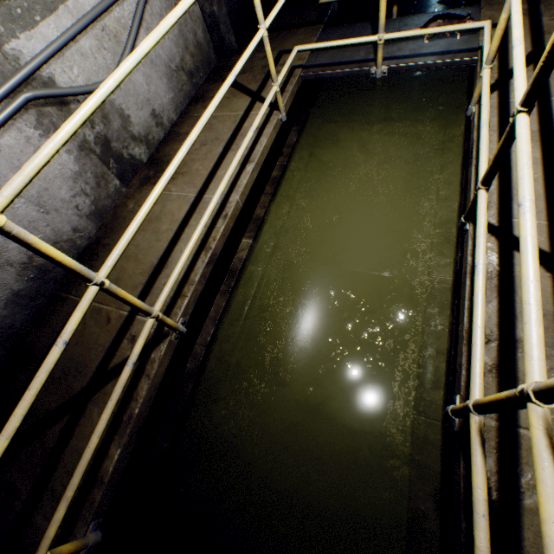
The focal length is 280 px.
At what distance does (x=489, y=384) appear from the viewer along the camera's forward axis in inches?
55.1

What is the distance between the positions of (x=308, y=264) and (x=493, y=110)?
6.80ft

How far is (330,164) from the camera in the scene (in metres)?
3.85

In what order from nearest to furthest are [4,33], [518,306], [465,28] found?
[518,306]
[4,33]
[465,28]

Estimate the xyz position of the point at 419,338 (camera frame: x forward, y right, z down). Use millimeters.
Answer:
(2500, 1285, 559)

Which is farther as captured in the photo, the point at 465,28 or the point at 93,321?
the point at 465,28

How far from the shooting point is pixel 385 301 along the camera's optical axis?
274cm

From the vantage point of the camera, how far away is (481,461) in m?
1.06

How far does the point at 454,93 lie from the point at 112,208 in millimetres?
4569

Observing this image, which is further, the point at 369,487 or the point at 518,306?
the point at 369,487

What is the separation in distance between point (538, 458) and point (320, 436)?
187 cm

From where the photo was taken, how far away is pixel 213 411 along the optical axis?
100 inches

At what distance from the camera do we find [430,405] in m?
2.13

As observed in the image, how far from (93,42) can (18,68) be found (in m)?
0.74

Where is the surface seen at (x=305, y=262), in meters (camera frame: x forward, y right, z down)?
(3.18, 0.32, -0.16)

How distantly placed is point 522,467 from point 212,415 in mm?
2174

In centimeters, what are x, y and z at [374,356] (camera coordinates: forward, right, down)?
(252, 89, 72)

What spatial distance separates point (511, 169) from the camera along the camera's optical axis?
197 cm

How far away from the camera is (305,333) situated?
2.78 m

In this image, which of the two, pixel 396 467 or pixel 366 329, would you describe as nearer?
pixel 396 467

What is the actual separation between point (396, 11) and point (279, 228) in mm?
2970

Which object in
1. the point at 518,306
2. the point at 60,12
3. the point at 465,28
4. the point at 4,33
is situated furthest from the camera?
the point at 465,28

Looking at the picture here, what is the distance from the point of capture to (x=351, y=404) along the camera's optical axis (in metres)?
2.38
